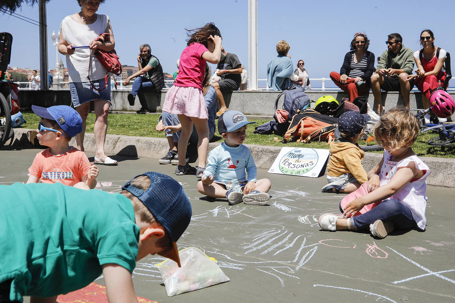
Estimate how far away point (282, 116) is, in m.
6.977
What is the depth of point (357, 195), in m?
3.422
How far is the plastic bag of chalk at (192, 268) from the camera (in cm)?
231.4
